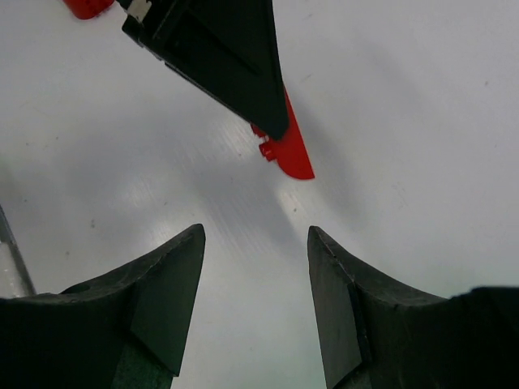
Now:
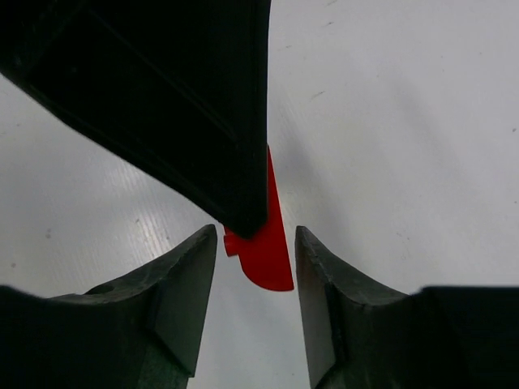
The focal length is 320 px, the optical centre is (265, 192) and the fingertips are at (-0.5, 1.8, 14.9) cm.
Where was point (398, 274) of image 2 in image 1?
[398, 223]
